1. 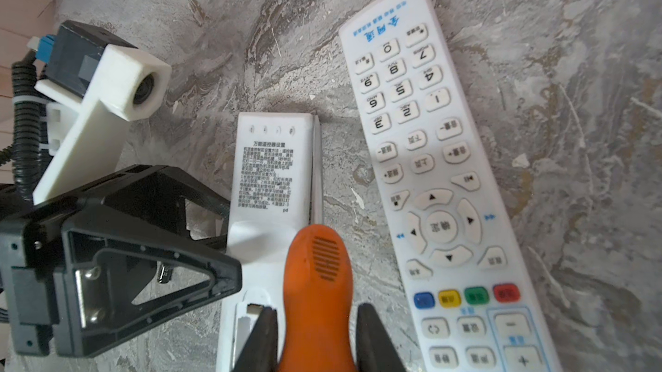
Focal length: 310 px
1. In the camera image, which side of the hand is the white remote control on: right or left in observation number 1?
right
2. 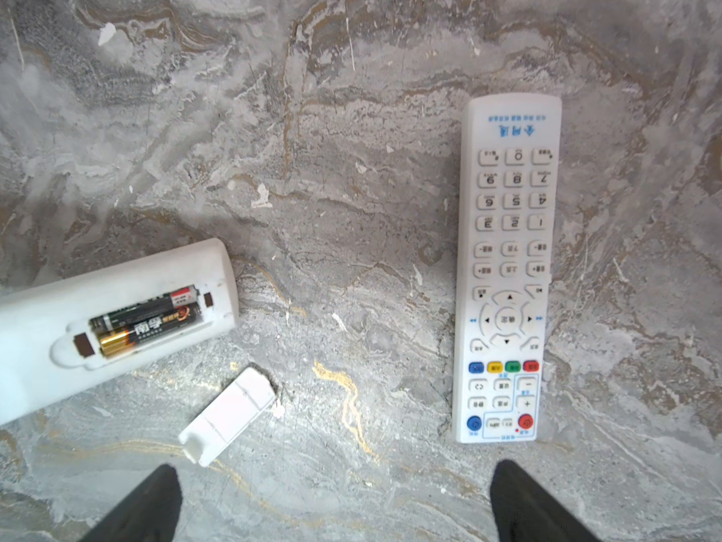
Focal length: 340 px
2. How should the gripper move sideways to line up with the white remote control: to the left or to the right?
right
